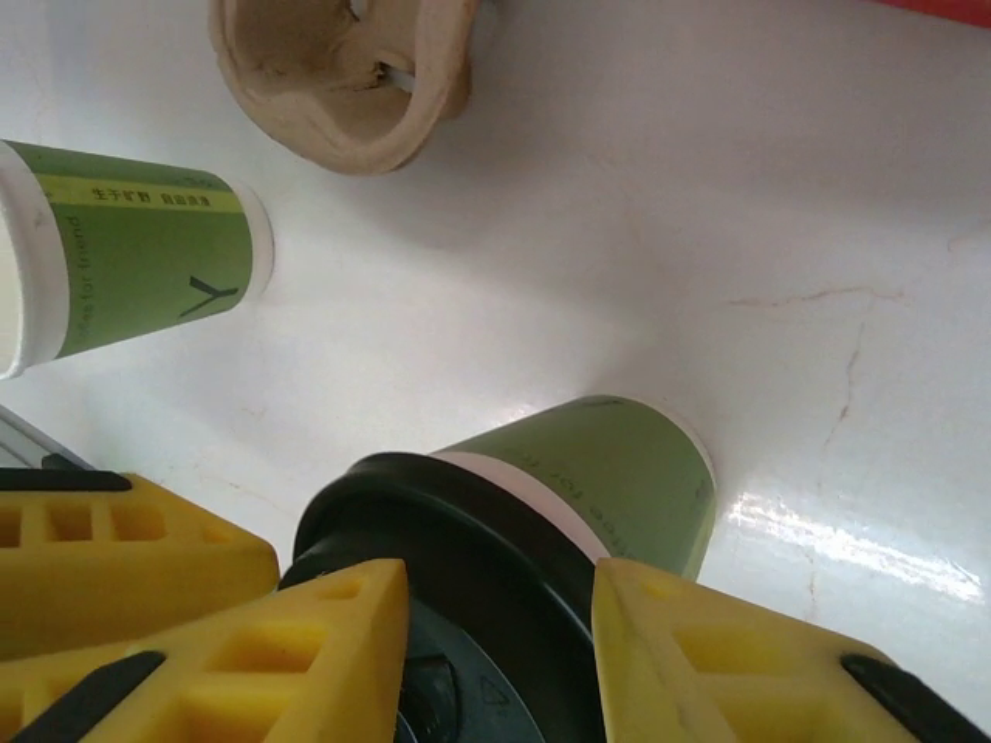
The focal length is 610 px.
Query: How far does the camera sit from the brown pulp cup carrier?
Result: 22.9 cm.
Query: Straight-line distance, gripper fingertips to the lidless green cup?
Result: 20.2 cm.
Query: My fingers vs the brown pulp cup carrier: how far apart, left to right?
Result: Left by 5.8 cm.
